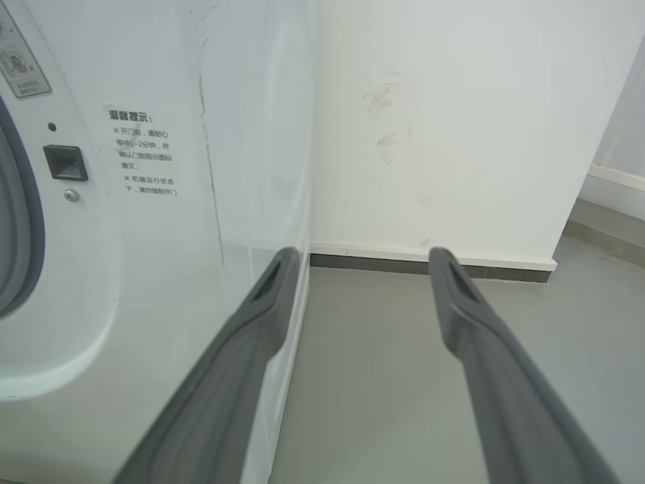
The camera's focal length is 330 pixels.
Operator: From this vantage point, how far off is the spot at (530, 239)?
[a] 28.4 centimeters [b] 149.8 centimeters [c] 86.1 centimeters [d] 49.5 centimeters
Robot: [c] 86.1 centimeters
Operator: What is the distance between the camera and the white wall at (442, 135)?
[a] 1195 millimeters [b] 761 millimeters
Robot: [b] 761 millimeters
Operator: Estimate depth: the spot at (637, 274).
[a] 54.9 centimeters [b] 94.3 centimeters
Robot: [b] 94.3 centimeters
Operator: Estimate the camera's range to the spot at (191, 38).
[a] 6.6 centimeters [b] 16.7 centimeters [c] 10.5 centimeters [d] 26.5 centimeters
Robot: [b] 16.7 centimeters
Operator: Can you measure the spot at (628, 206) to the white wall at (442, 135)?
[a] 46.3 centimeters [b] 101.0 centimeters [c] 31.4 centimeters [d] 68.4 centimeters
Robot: [b] 101.0 centimeters
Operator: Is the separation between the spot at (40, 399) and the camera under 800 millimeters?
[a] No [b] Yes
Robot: [b] Yes
